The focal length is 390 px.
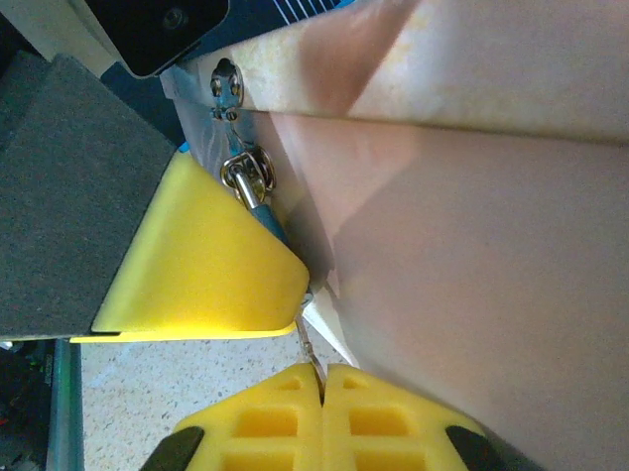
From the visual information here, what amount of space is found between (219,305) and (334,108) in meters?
0.04

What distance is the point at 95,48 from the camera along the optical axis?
14.0cm

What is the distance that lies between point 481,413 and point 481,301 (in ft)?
0.08

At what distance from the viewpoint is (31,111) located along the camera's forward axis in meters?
0.07

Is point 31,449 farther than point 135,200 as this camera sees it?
Yes

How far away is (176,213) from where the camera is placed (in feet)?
0.23

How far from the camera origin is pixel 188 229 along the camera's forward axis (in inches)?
2.77

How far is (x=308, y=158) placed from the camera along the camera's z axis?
0.271ft

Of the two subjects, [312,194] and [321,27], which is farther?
[312,194]

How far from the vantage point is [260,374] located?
0.774 feet

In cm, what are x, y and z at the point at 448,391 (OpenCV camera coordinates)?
(2.4, 2.8, 6.9)

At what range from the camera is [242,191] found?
105 mm

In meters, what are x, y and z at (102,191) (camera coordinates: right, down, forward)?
(-0.037, -0.008, 0.068)

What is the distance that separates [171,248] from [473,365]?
0.05 m

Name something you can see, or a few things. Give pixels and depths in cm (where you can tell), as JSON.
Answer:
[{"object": "padlock", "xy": [251, 186], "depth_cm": 10.4}, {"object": "hasp", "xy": [226, 84], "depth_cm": 10.1}, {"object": "key", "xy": [309, 345]}]

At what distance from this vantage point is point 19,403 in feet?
1.11

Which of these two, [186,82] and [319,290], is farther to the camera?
[186,82]
